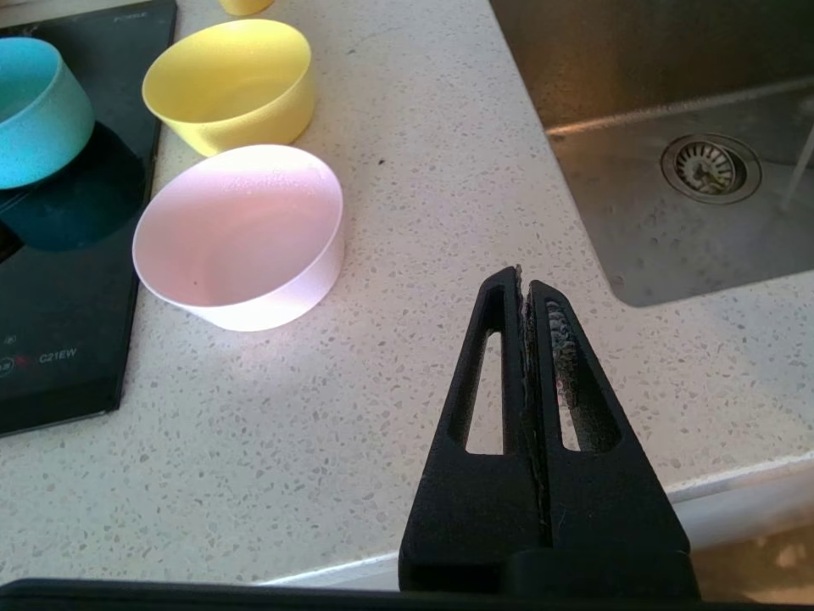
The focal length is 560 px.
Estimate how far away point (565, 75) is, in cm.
65.0
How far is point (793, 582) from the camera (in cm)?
82.1
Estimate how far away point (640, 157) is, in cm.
66.3
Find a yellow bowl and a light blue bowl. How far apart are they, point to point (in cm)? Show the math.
Yellow bowl: pixel (228, 83), depth: about 45.0 cm
Light blue bowl: pixel (36, 141), depth: about 37.6 cm
Offset across the image: about 12.3 cm
Depth offset = 45.0 - 37.6 = 7.4 cm
Straight-line distance = sqrt(offset across the image^2 + depth offset^2) = sqrt(12.3^2 + 7.4^2) = 14.4 cm
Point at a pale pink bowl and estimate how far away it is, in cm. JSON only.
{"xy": [239, 232], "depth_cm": 37.7}
